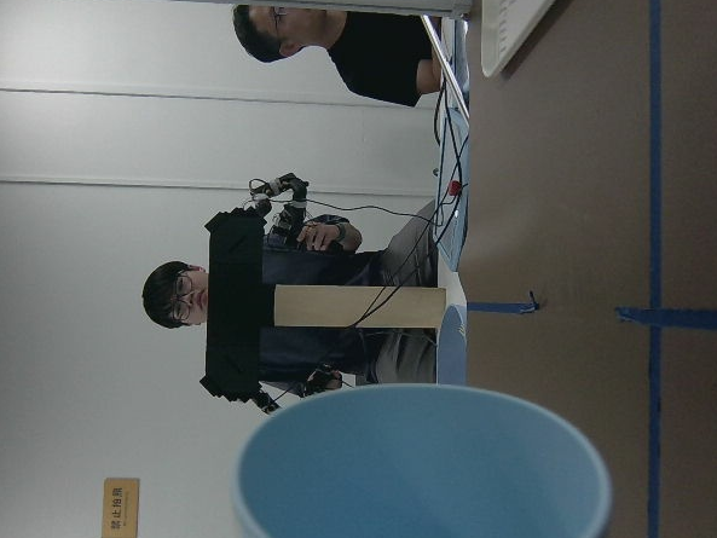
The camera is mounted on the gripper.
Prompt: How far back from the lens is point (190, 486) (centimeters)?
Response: Approx. 251.2 centimeters

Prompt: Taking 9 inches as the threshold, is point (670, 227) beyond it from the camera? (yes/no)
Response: Yes

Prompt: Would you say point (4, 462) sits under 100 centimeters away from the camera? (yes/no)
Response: No

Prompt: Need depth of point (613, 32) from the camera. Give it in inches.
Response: Approx. 14.1 inches

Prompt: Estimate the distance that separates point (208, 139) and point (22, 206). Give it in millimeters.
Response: Approx. 899 millimeters

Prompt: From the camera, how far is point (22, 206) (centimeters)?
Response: Approx. 259.7 centimeters

